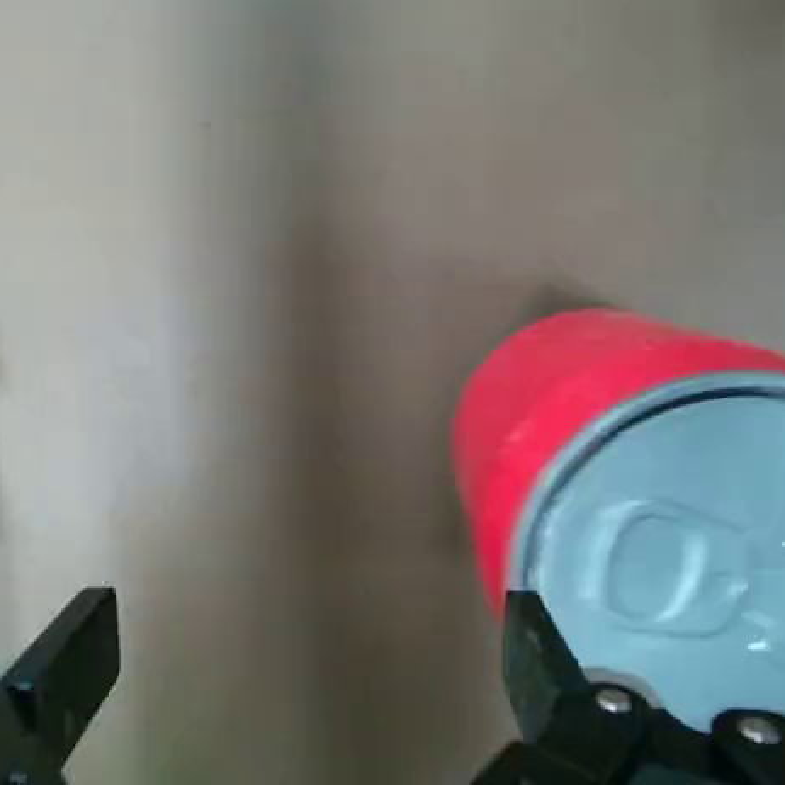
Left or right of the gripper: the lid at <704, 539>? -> Right.
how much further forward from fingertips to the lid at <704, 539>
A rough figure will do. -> 0.11 m in the pointing direction.
